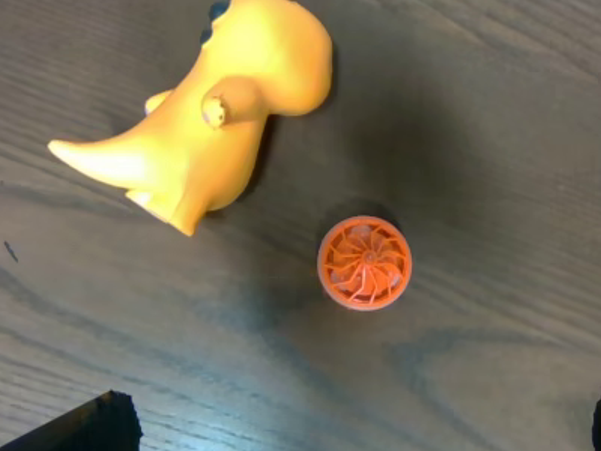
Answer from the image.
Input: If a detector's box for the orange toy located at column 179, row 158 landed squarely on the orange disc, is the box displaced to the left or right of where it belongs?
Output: right
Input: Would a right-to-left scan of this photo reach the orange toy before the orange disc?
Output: no
